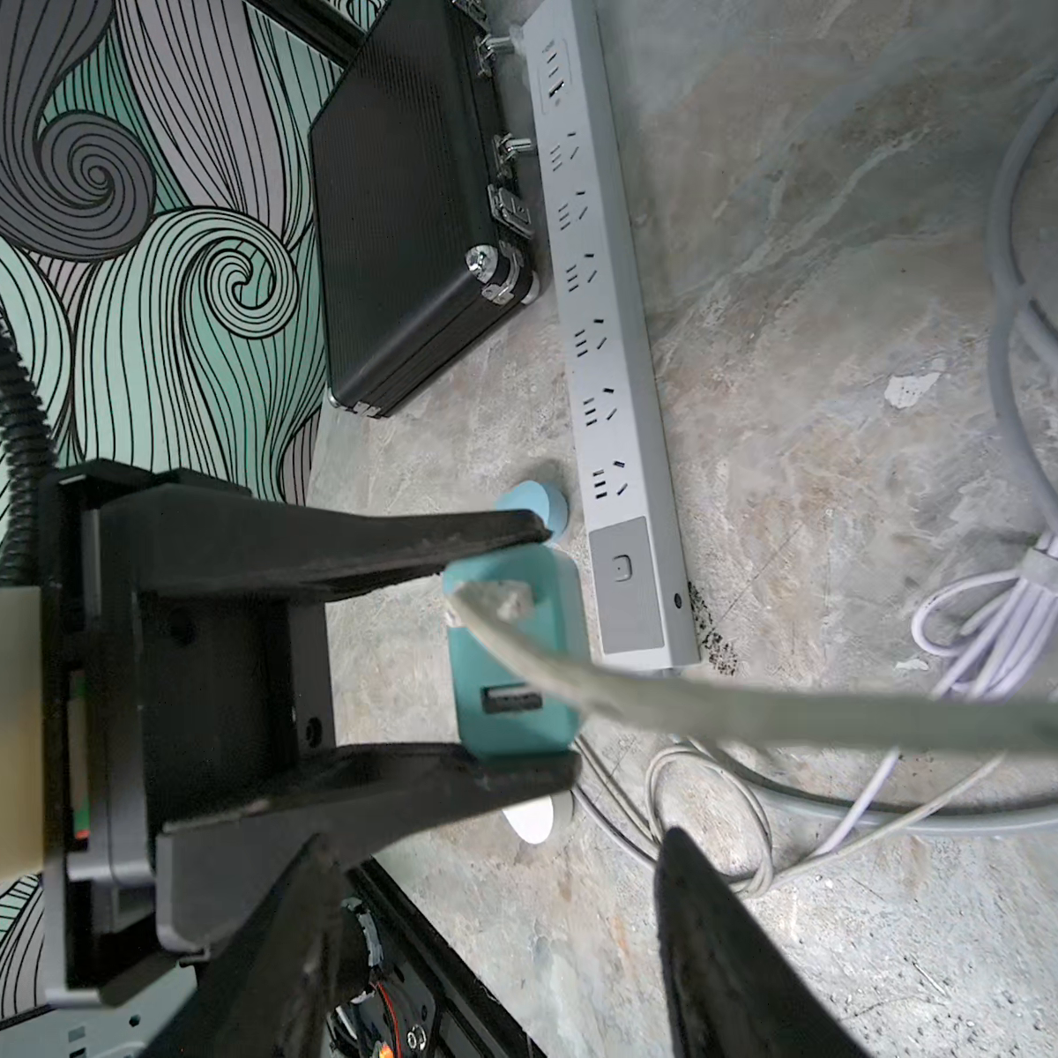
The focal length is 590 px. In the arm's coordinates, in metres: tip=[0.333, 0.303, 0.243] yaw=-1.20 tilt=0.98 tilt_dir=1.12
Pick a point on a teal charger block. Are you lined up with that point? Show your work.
Teal charger block: pixel (511, 721)
Going straight down, the gripper lands at: (878, 730)
Gap right in the image ≈ -0.015 m
Gap up in the image ≈ 0.017 m
Image right, in the arm's axes = (cos(yaw), sin(yaw)) = (cos(-1.20), sin(-1.20)) = (0.362, -0.932)
Image up, in the arm's axes = (-sin(yaw), cos(yaw)) = (0.932, 0.362)
Move = gap right × image right + gap up × image up = -0.015 × (0.362, -0.932) + 0.017 × (0.932, 0.362) = (0.010, 0.020) m
New position = tip + move = (0.333, 0.303) + (0.010, 0.020) = (0.343, 0.323) m
Length of the move = √(0.010² + 0.020²) = 0.022 m
Lined up (within 0.02 m)? 0.022 ≥ 0.02, so no
